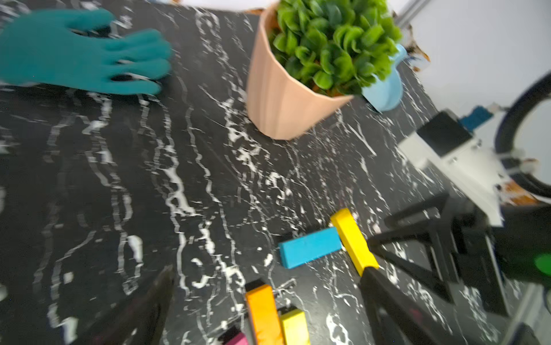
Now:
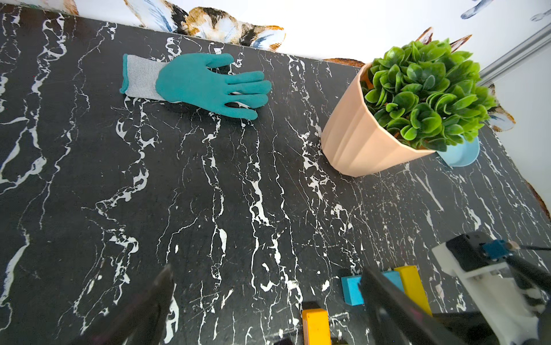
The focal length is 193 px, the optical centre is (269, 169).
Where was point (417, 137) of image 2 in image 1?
[333, 83]
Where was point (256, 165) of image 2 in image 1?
[168, 148]
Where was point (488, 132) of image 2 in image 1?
[409, 73]
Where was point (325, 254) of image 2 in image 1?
[264, 228]
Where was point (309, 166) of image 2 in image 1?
[236, 137]
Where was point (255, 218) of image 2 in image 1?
[176, 211]
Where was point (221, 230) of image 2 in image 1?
[132, 237]
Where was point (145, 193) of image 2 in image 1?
[4, 219]
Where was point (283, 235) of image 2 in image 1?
[213, 221]
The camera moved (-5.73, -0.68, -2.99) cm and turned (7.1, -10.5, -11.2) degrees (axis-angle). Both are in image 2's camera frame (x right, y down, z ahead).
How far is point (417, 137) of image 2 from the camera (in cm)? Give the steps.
Same point in image 1: (333, 83)
Lens distortion: small, but non-square pixels can throw off triangulation
Estimated depth ≈ 22.9 cm
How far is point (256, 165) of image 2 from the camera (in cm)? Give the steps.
Same point in image 1: (168, 148)
Lens distortion: small
Without the rotation = (168, 148) rotated by (-7.1, 10.5, 11.2) degrees = (213, 158)
Parallax in x = 213 − 256 = -43 px
Pixels from centre = 213 − 269 = -56 px
Depth = (focal length × move right − pixels from centre × move ahead) / parallax = (193 × (-5.73) − (-56) × (-2.99)) / (-43) = (-1105.89 − 167.44) / (-43) = -1273.33 / (-43) = 29.6 cm
